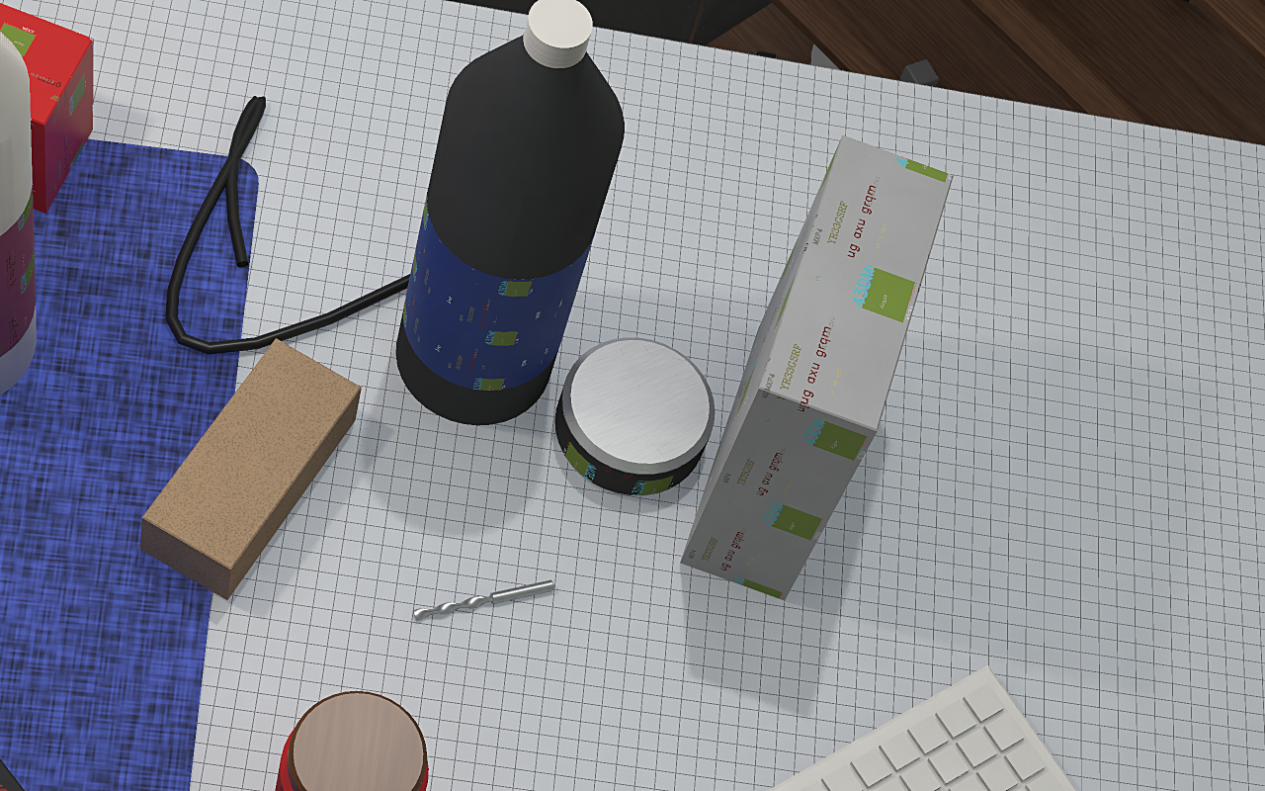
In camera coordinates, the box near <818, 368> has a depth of 4 ft.
